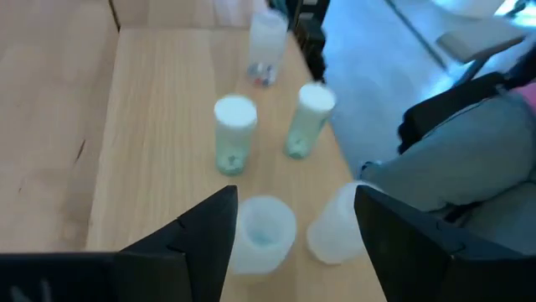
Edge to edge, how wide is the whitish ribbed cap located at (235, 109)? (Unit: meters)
0.025 meters

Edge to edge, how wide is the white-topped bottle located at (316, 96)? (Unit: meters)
0.022 meters

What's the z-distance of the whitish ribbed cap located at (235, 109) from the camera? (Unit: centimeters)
17.0 centimeters

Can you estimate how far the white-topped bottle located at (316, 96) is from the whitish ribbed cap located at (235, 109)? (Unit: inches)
2.4 inches

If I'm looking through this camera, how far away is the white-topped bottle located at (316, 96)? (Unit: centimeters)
19.1 centimeters

